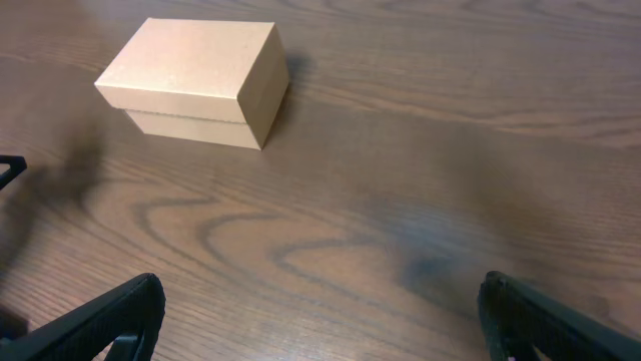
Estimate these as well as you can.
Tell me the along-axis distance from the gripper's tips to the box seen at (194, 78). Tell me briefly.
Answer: About 31.1 cm, forward only.
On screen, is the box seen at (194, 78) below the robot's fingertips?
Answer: No.
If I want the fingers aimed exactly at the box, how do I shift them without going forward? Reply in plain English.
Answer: 14.2 cm to the left and 2.2 cm up to line up with the box.
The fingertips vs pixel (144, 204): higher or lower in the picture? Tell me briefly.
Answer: In the picture, the fingertips appear lower than pixel (144, 204).
